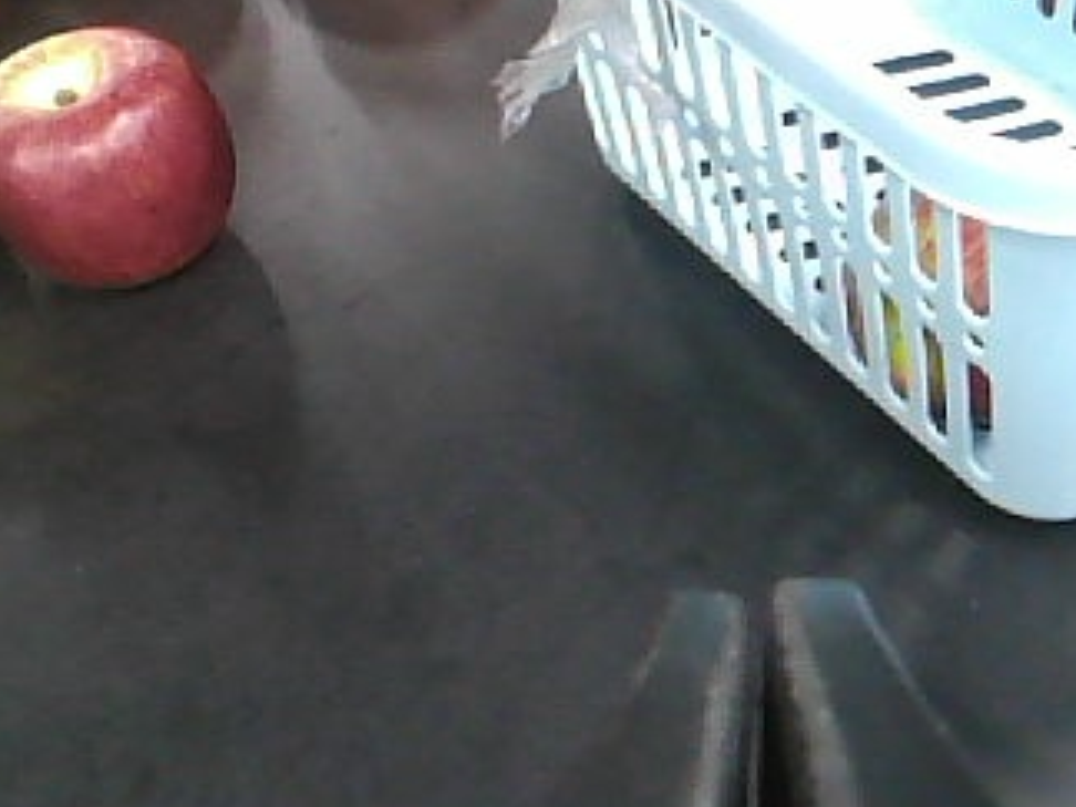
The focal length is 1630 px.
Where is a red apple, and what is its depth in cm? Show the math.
Location: (97, 141)
Edges: (44, 42), (161, 276)
Size in pixels = √((161 - 44)² + (276 - 42)²) = 262 px
Physical size ≈ 8.3 cm
Depth = focal length × physical size / size in pixels = 1630 × 8.3 / 262 = 51.6 cm
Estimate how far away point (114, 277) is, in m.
0.522
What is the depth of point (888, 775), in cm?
8.8
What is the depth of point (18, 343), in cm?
52.8
